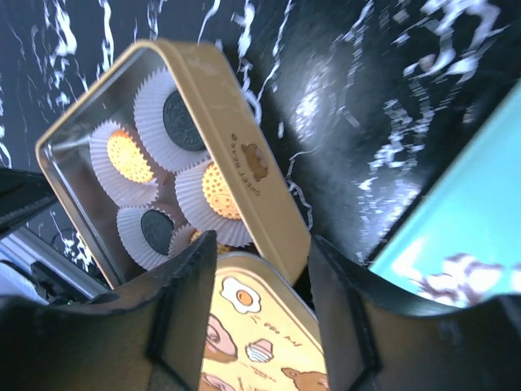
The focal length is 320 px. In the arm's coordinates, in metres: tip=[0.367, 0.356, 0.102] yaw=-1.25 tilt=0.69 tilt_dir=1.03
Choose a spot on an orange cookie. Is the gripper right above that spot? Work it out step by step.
Orange cookie: pixel (216, 191)
Spot straight below the gripper: (319, 187)
Error right in the image ≈ -0.071 m
Error up in the image ≈ -0.007 m
Image right, in the arm's axes = (cos(yaw), sin(yaw)) = (cos(-1.25), sin(-1.25)) = (0.315, -0.949)
Image up, in the arm's axes = (-sin(yaw), cos(yaw)) = (0.949, 0.315)
Move = error right · image right + error up · image up = -0.071 · (0.315, -0.949) + (-0.007) · (0.949, 0.315) = (-0.029, 0.065) m
New position = tip + move = (0.367, 0.356) + (-0.029, 0.065) = (0.338, 0.421) m
Distance to move = √((-0.029)² + 0.065²) = 0.071 m
Lined up (within 0.02 m)? 0.071 ≥ 0.02, so no
